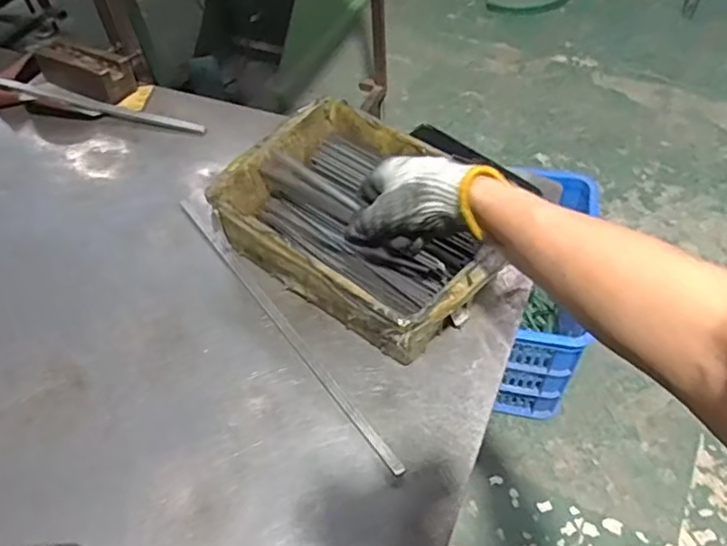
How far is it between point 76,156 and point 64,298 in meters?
0.207

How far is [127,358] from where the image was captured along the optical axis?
0.537m

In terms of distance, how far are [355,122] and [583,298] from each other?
1.106ft

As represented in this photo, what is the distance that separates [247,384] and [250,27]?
1691 millimetres

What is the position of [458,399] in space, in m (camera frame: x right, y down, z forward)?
(0.079, 0.105, 0.511)

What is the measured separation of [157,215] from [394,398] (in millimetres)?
322

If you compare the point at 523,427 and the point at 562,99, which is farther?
the point at 562,99

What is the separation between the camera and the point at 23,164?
704mm

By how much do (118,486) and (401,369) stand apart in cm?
24.1

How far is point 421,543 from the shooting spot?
441 millimetres

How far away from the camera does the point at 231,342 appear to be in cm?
54.0

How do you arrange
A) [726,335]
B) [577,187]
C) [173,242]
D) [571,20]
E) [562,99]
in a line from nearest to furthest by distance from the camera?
[726,335]
[173,242]
[577,187]
[562,99]
[571,20]

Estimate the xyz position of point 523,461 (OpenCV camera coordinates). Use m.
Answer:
(0.305, 0.361, 1.178)

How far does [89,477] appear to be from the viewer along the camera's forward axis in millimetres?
476

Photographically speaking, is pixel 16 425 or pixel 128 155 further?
pixel 128 155

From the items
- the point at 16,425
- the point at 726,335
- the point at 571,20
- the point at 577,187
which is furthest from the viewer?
the point at 571,20

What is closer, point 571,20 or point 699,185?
point 699,185

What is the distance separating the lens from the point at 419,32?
2.024 m

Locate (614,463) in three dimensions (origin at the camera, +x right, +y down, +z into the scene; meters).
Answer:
(0.474, 0.359, 1.161)

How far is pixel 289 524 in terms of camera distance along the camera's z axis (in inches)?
17.87

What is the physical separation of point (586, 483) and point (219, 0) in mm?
1708

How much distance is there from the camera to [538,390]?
1.139 metres

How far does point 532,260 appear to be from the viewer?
0.404 m
